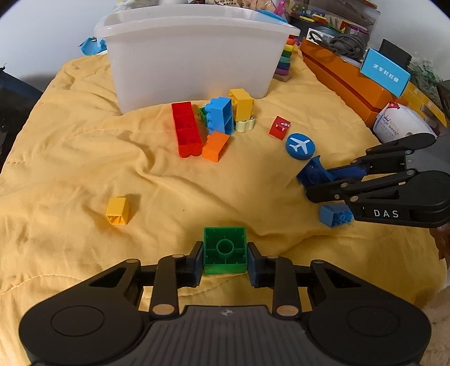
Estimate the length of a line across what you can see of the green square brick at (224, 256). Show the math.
Physical size: about 3.2 cm
Opposite edges: (224, 227), (225, 273)
Apparent size = sqrt((225 - 224)^2 + (273 - 227)^2) = 46 px
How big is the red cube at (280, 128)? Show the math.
Physical size: about 2.1 cm
Opposite edges: (271, 124), (287, 131)
Apparent size = sqrt((287 - 271)^2 + (131 - 124)^2) = 17 px
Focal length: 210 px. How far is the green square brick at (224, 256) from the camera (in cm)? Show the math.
Depth = focal length * physical size / apparent size = 210 * 3.2 / 46 = 14.6 cm
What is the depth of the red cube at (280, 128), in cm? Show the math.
Depth = focal length * physical size / apparent size = 210 * 2.1 / 17 = 25.9 cm
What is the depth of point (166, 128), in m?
0.225
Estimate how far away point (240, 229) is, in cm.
14.6
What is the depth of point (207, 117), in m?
0.208
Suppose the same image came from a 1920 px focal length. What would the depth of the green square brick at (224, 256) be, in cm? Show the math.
Depth = focal length * physical size / apparent size = 1920 * 3.2 / 46 = 133.6 cm
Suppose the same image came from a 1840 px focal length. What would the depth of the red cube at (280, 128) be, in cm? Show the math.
Depth = focal length * physical size / apparent size = 1840 * 2.1 / 17 = 227.3 cm
